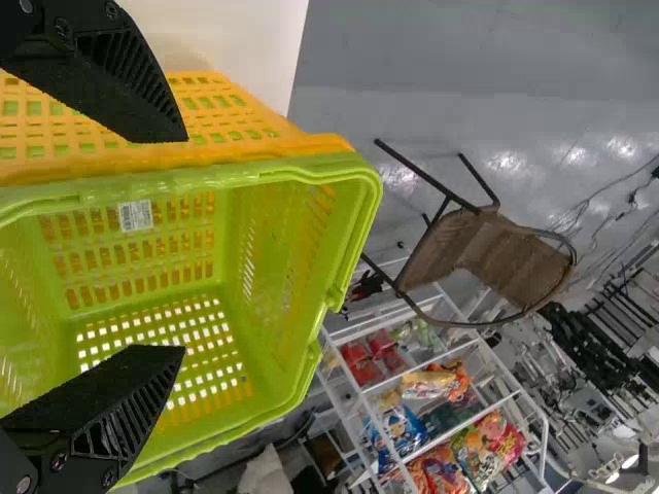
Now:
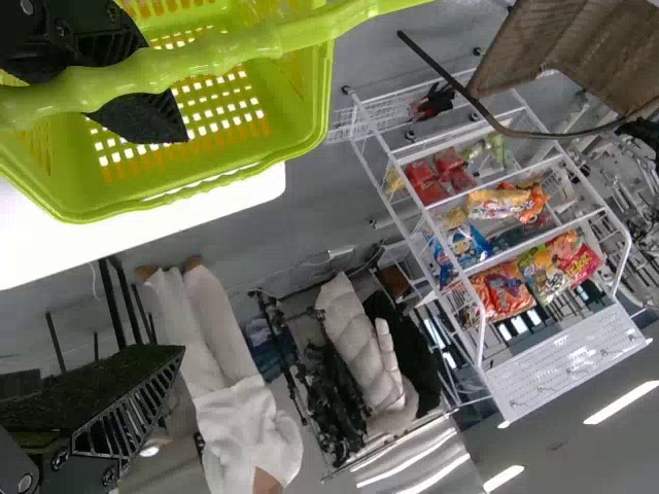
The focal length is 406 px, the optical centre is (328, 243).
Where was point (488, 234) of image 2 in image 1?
[420, 411]
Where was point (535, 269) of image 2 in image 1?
[468, 451]
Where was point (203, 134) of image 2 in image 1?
[193, 399]
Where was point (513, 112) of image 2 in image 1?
[434, 299]
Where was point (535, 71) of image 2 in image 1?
[450, 270]
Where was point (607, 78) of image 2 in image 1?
[505, 280]
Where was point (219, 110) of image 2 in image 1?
[209, 376]
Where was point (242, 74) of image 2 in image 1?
[229, 339]
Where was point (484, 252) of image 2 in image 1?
[419, 435]
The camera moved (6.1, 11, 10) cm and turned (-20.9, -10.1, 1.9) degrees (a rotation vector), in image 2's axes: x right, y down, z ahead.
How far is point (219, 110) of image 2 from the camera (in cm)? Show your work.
Same point in image 1: (209, 376)
Lens distortion: small
Corrected for the turn = (209, 376) rotated by (20.9, 10.1, -1.9) degrees = (290, 224)
Disparity in y = 224 - 110 = 114 px
Pixels from centre = 224 - 243 = -19 px
Depth = (focal length · move down - pixels from centre · move ahead) / disparity = (406 · 11 - (-19) · 10) / 114 = (4466 - (-190)) / 114 = 4656 / 114 = 40.8 cm
